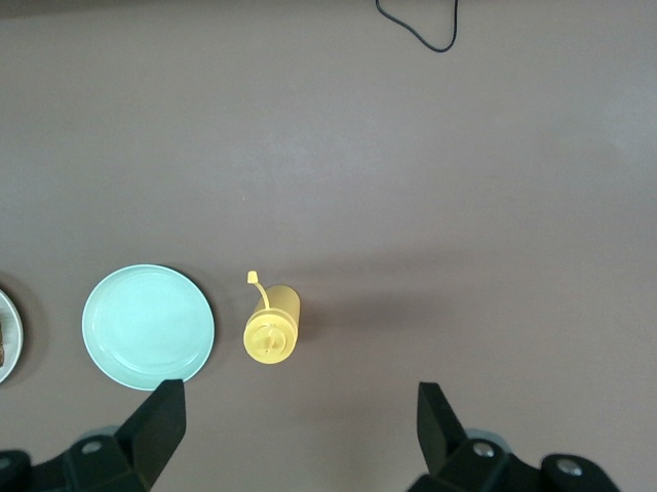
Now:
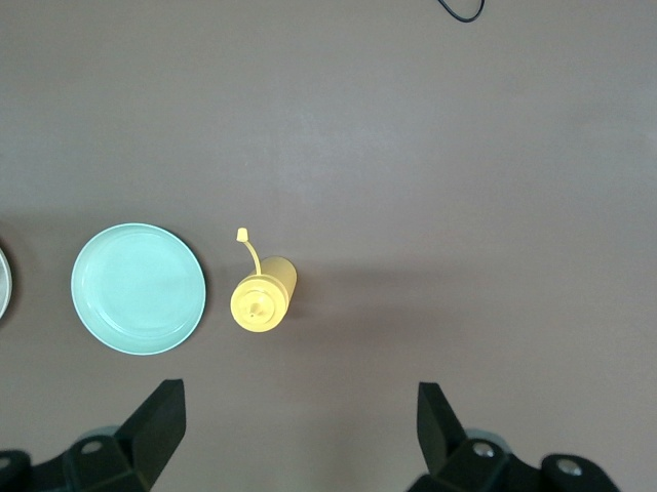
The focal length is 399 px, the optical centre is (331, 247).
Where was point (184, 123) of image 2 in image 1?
[180, 165]
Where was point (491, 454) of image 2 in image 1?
on the gripper
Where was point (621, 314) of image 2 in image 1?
[606, 311]
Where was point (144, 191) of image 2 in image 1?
[146, 232]
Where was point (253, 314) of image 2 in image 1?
[266, 348]
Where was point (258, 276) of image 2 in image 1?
[267, 310]
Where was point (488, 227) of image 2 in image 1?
[476, 240]
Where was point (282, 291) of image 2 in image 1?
[291, 322]
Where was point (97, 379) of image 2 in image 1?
[113, 417]
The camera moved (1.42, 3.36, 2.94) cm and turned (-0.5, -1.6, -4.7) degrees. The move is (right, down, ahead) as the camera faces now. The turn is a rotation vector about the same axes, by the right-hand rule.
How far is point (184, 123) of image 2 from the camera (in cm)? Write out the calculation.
In image 1: (180, 165)
Lens distortion: small
Without the rotation = (180, 165) rotated by (0.5, 1.6, 4.7) degrees = (200, 151)
Shift in y = 151 − 123 = 28 px
Pixels from centre = 151 − 247 = -96 px
Depth = (focal length × move down − pixels from centre × move ahead) ÷ shift = (399 × 3.36 − (-96) × 2.94) ÷ 28 = (1340.64 − (-282.24)) ÷ 28 = 1622.88 ÷ 28 = 58.0 cm
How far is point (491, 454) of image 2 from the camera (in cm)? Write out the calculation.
In image 1: it moves with the camera, so can't triangulate
Estimated depth ≈ 10.1 cm
